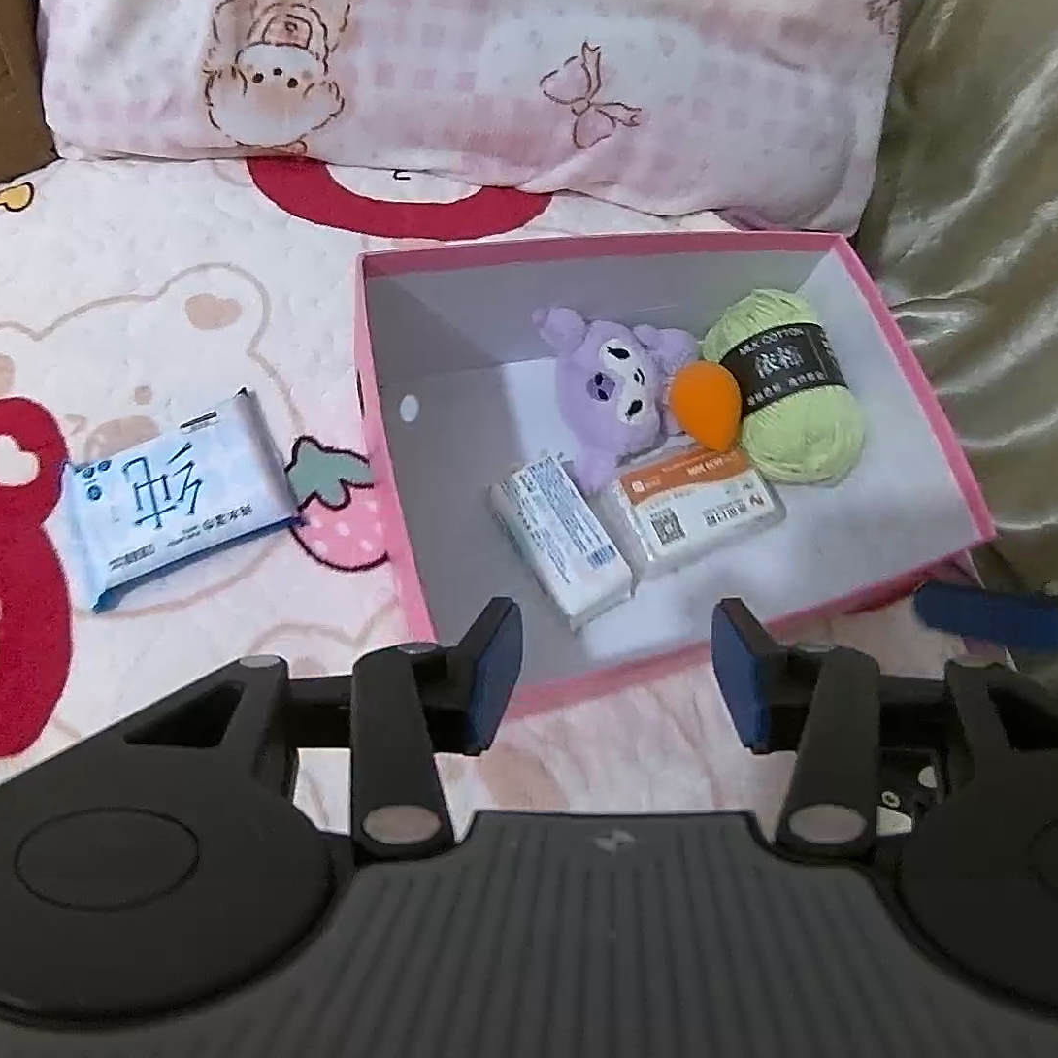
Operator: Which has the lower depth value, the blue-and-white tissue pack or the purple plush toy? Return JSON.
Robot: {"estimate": "blue-and-white tissue pack"}
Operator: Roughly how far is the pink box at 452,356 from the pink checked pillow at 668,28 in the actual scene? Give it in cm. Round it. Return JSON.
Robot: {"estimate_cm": 26}
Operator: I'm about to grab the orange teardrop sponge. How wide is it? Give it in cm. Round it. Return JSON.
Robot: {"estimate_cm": 4}
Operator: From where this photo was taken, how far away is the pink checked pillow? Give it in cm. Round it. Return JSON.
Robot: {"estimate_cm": 43}
